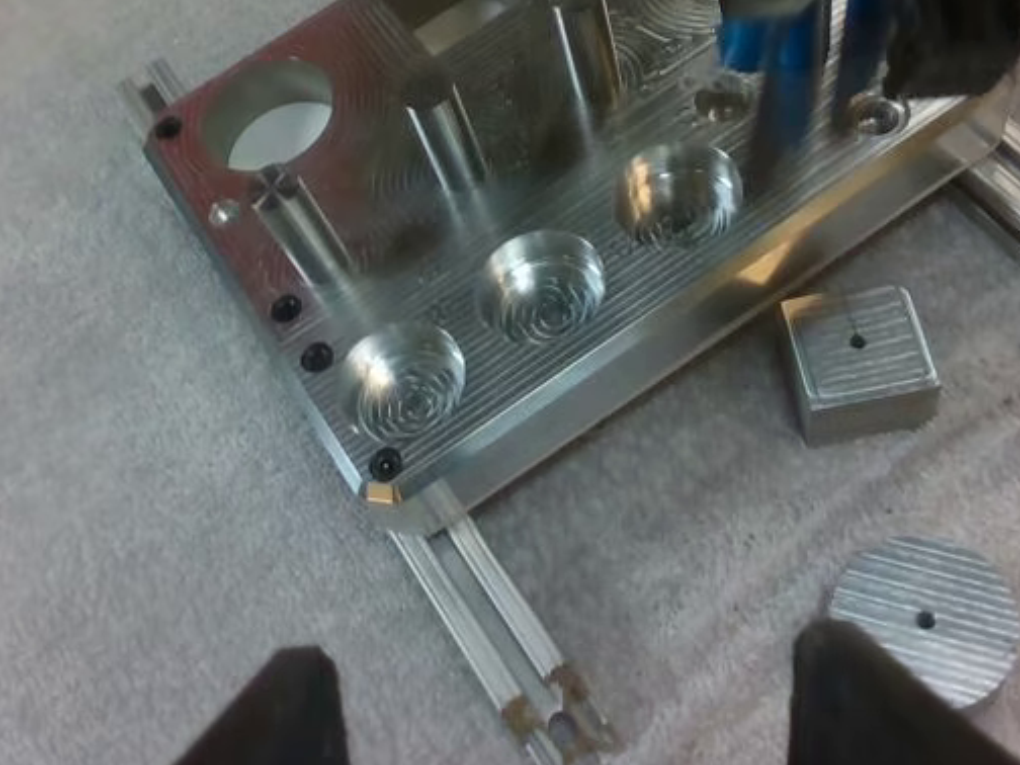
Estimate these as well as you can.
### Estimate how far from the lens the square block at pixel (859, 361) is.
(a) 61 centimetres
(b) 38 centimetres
(b)

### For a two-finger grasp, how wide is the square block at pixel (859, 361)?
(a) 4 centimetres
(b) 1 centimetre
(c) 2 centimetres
(a)

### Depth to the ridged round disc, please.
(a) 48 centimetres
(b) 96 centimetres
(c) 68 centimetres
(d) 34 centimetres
(d)

